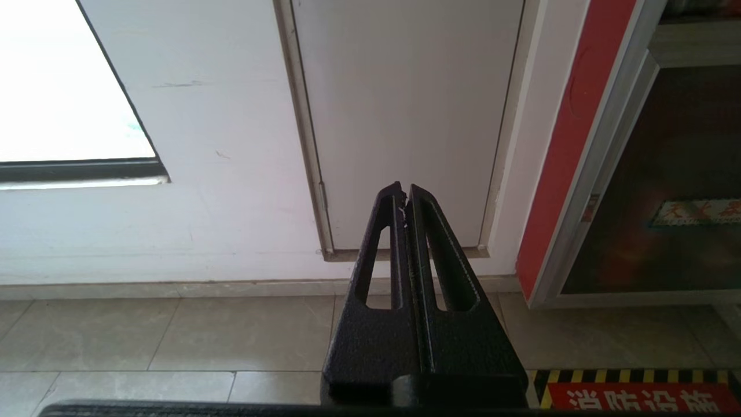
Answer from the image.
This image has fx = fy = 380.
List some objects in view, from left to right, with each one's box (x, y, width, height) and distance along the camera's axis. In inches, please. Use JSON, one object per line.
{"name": "window", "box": [0, 0, 167, 189], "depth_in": 42.5}
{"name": "white door", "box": [293, 0, 230, 250], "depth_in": 37.4}
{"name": "red floor sign", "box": [548, 383, 193, 29], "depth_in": 43.1}

